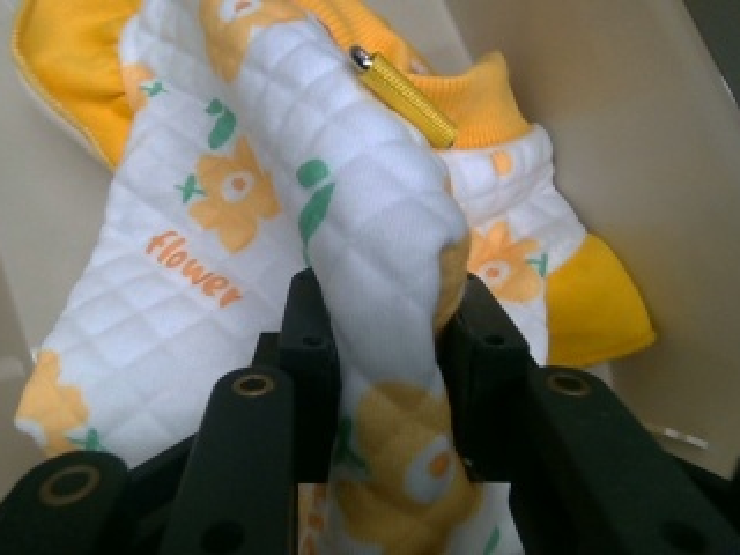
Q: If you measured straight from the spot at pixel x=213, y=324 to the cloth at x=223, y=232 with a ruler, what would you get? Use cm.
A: 2.3 centimetres
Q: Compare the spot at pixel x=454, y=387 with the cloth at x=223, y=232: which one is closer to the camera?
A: The spot at pixel x=454, y=387
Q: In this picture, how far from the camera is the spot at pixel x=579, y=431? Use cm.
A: 6.4 centimetres
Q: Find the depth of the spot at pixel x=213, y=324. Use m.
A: 0.099 metres
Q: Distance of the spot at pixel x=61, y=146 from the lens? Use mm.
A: 163 millimetres
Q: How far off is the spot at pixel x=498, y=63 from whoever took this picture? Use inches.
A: 5.6 inches
